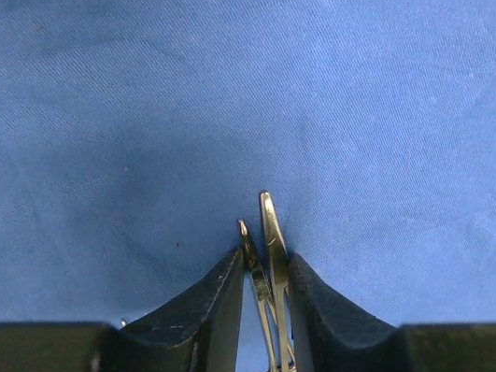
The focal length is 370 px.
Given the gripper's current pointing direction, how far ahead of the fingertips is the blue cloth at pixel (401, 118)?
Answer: roughly 2.7 centimetres
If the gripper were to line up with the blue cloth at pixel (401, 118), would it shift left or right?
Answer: right
